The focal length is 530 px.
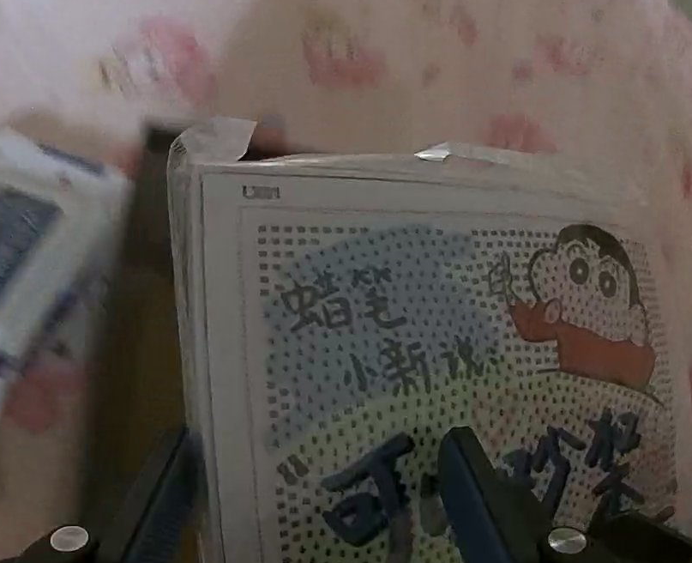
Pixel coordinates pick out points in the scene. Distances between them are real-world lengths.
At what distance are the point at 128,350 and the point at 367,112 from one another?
9.72 inches

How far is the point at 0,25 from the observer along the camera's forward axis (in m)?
0.283

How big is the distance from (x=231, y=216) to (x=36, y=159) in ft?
0.679

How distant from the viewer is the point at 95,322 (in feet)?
0.719

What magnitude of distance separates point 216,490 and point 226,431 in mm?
13

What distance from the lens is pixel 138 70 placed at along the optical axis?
0.312m

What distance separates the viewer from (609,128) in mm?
457

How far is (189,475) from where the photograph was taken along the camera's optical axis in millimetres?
98

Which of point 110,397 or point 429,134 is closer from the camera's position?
point 110,397

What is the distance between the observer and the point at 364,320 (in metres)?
0.121

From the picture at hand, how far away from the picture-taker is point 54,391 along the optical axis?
21.2 centimetres

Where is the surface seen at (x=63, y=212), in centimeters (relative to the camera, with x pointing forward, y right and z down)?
(23.5, -13.9, -3.6)

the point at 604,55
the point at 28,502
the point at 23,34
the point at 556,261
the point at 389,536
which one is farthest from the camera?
the point at 604,55

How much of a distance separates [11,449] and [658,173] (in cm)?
54.3

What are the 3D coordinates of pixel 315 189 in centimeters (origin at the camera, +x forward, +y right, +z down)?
(12.7, -0.7, -2.2)

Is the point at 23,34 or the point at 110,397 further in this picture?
the point at 23,34

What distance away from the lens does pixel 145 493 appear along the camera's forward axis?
0.083m
